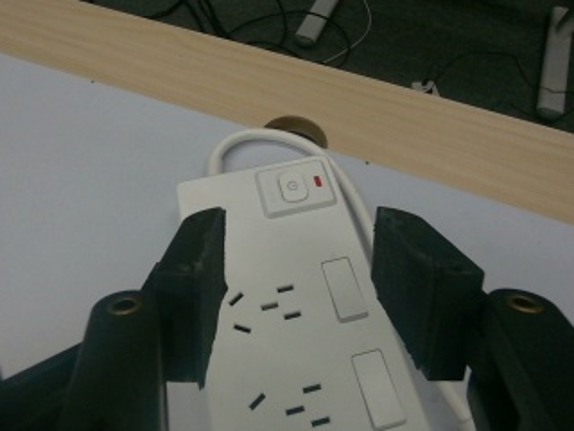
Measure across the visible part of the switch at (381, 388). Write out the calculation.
Actual size ~ 1.3 cm
Edges: (362, 395), (393, 385)
Size in the image = sqrt((393 - 362)**2 + (395 - 385)**2) = 33 px
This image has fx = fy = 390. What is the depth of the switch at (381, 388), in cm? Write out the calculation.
Distance from the camera = focal length * actual size / size in the image = 390 * 1.3 / 33 = 15.4 cm
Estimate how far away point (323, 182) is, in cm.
20.6
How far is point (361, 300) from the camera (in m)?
0.176
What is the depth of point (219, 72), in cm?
31.5
